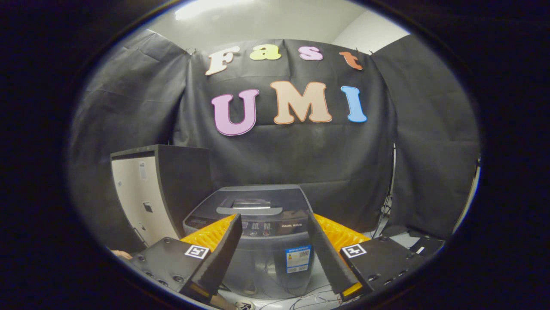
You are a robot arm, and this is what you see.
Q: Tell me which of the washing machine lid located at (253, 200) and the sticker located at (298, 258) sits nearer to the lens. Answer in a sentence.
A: Of the sticker located at (298, 258) and the washing machine lid located at (253, 200), the one nearer the lens is the sticker.
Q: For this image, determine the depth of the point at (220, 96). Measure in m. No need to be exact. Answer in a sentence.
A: The camera's distance to the point at (220, 96) comes out to 0.71 m.
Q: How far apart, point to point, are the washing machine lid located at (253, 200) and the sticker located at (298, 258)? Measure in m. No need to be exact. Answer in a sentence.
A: distance from the washing machine lid located at (253, 200) to the sticker located at (298, 258) is roughly 0.25 m
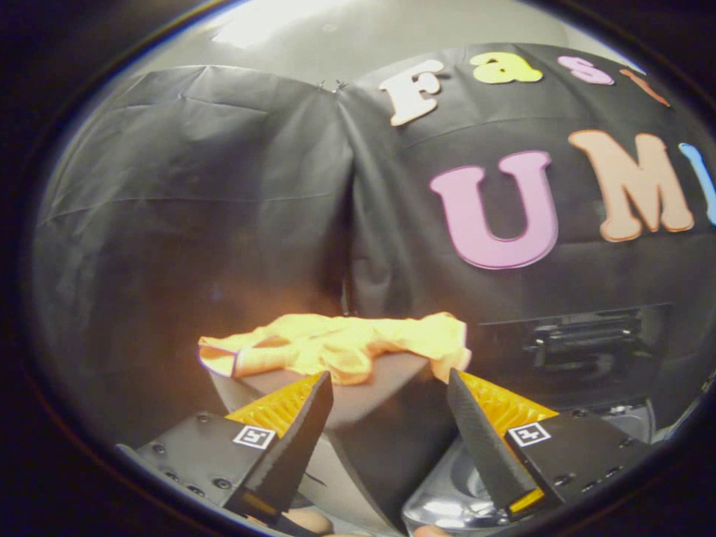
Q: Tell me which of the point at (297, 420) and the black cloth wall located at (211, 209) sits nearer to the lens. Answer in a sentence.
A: Of the black cloth wall located at (211, 209) and the point at (297, 420), the one nearer the lens is the point at (297, 420).
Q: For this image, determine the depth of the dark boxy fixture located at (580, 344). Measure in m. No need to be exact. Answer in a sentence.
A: The camera's distance to the dark boxy fixture located at (580, 344) comes out to 0.33 m.
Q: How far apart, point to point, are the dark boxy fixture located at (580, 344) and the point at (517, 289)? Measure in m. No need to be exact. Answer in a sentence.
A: distance from the dark boxy fixture located at (580, 344) to the point at (517, 289) is roughly 0.21 m
